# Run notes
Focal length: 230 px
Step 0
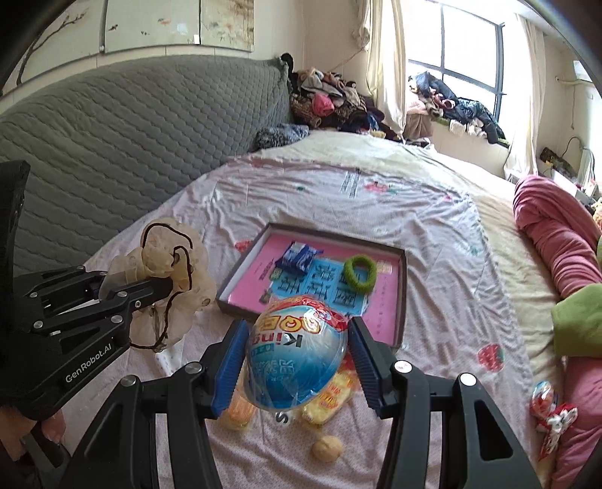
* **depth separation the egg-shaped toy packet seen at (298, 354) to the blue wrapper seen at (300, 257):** 346 millimeters
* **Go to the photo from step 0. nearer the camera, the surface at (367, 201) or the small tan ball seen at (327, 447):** The small tan ball seen at (327, 447)
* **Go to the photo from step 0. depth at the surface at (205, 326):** 353 millimeters
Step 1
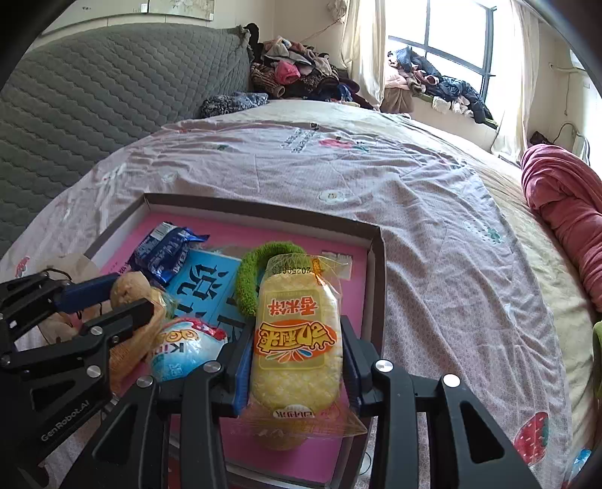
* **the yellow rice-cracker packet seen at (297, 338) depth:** 95 millimeters
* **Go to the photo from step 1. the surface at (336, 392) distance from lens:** 81 millimeters
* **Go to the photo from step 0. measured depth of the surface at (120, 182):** 539 millimeters
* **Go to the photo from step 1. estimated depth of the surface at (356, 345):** 92 millimeters
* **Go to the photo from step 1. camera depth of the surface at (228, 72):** 908 millimeters
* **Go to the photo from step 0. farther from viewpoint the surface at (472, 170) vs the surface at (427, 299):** The surface at (472, 170)
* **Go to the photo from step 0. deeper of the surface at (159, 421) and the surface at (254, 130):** The surface at (254, 130)
